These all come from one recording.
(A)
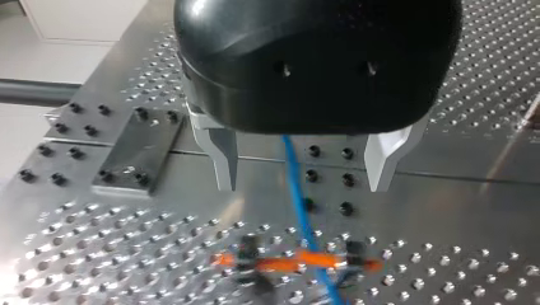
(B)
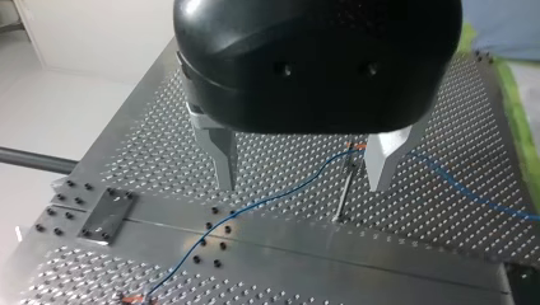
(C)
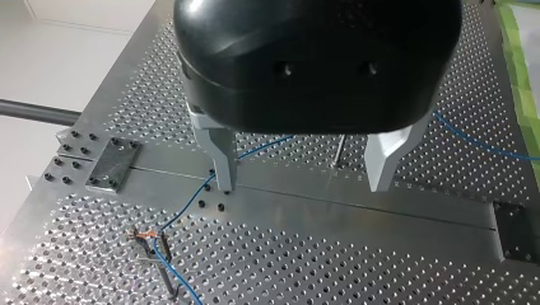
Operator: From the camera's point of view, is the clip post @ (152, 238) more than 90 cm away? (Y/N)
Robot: N
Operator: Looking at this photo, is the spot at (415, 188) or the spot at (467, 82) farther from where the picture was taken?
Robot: the spot at (467, 82)
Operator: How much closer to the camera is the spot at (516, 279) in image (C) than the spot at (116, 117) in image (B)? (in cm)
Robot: 21.9 cm
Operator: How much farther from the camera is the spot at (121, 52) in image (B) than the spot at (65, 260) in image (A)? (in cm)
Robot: 154.0 cm
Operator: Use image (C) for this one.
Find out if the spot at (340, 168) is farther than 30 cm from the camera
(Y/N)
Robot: Y
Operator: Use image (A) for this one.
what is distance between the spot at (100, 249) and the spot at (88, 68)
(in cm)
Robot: approximately 155.6 cm
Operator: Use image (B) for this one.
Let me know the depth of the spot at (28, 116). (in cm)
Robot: approximately 175.0 cm
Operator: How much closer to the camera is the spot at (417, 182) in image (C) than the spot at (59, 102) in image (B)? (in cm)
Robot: 119.5 cm
